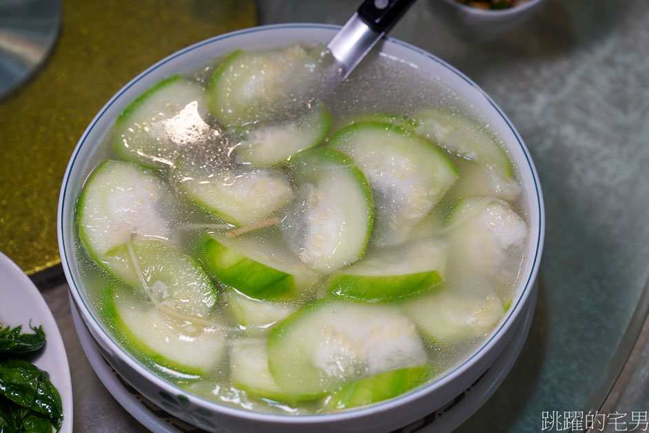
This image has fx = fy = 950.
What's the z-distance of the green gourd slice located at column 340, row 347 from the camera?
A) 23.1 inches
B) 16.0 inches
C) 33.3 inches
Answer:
B)
